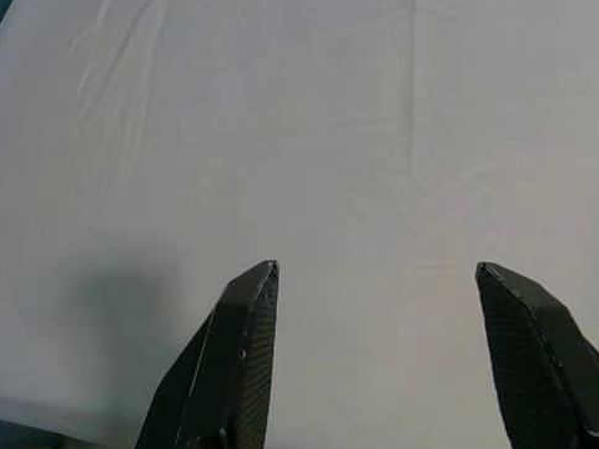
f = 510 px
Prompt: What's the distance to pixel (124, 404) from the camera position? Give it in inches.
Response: It's 13.3 inches away.

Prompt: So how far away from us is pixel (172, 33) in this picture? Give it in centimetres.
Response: Somewhere near 46.7 centimetres.

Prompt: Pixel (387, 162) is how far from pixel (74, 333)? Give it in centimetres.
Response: It comes to 25.3 centimetres.

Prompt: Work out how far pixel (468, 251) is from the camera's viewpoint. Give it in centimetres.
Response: Approximately 33.6 centimetres.

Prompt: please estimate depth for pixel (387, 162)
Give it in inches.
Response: Estimated at 14.7 inches.

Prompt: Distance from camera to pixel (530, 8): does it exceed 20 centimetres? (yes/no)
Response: Yes

